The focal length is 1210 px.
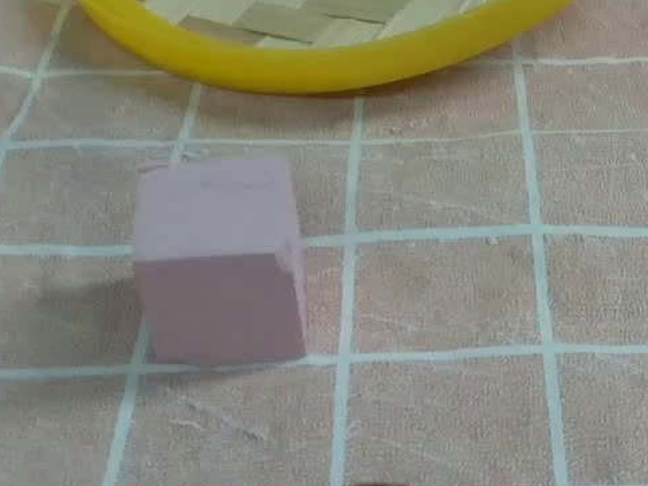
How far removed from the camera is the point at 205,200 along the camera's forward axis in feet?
0.856

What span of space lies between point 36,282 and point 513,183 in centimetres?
12.0

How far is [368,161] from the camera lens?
32.2 centimetres

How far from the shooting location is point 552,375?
0.265m

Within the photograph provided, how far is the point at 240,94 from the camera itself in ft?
1.140

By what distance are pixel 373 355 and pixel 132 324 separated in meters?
0.057

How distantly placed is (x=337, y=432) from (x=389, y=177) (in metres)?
0.083

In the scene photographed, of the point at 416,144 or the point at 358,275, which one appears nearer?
the point at 358,275

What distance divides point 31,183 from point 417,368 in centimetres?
11.9

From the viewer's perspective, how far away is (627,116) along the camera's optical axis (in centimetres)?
32.8

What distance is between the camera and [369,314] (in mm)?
283

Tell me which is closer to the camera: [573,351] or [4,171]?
[573,351]

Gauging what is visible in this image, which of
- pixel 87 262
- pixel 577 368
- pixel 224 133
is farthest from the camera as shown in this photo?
pixel 224 133

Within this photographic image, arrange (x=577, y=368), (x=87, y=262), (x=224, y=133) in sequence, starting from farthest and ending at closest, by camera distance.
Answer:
(x=224, y=133), (x=87, y=262), (x=577, y=368)

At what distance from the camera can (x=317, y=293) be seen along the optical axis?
0.289 meters

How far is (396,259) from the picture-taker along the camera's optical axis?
0.968 feet

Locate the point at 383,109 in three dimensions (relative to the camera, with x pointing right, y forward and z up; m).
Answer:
(0.016, 0.337, 0.037)

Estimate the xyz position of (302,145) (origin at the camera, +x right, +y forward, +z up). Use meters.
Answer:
(-0.006, 0.328, 0.026)

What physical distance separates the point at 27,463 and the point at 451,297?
10.0 cm

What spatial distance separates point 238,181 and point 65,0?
0.150m

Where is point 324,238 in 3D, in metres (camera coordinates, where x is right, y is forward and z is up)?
(0.000, 0.302, 0.001)

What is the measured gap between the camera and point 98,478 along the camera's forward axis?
25.6 centimetres
